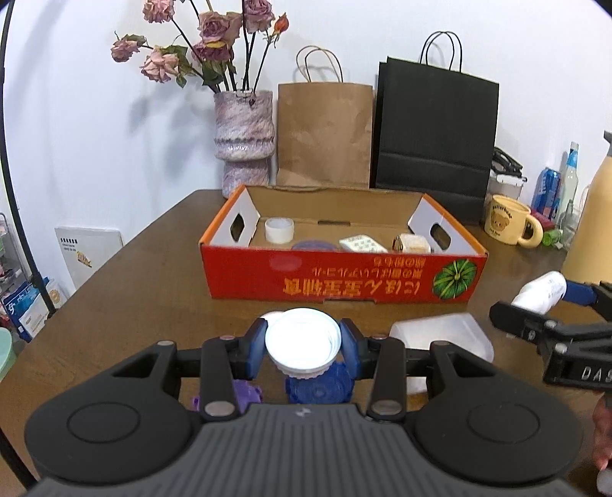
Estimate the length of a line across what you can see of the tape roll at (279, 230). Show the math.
Physical span ≈ 4.4 cm
Opposite edges: (264, 231), (293, 231)
Span in the image = 293 - 264 = 29 px
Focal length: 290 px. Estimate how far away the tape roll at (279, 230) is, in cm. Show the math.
Depth = focal length × physical span / span in the image = 290 × 4.4 / 29 = 44.0 cm
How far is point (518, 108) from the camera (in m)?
0.495
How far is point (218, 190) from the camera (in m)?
0.664
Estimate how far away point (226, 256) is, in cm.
28.2
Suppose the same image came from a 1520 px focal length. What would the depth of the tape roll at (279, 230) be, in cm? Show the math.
Depth = focal length × physical span / span in the image = 1520 × 4.4 / 29 = 230.6 cm
